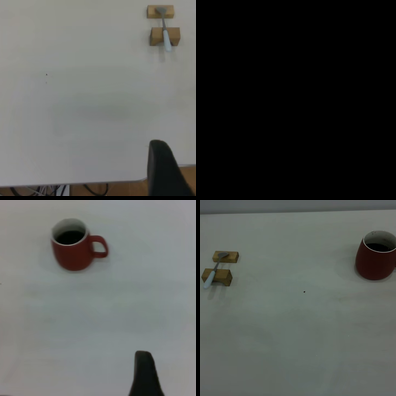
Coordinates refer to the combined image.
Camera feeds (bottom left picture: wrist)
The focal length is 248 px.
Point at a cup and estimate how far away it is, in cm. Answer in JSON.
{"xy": [74, 251], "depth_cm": 47.0}
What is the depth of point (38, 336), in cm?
44.4
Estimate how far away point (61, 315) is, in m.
0.463
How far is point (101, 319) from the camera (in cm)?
45.4
